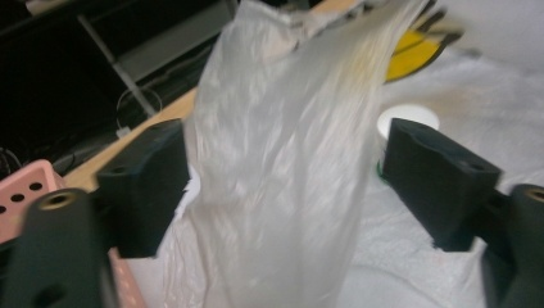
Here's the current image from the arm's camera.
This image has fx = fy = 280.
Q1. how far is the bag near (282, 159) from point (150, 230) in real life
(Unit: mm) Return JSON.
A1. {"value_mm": 185}

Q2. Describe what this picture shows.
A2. A crumpled translucent plastic bag hangs between dark gripper fingers above a white-covered surface, with part of a pink holed container on the left and something yellow and black in the background.

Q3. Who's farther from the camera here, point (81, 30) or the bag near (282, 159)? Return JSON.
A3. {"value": "point (81, 30)"}

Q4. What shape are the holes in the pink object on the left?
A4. Small and round.

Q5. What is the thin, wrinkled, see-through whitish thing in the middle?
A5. It looks like a clear plastic bag.

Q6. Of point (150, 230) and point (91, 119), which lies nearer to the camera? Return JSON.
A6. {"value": "point (150, 230)"}

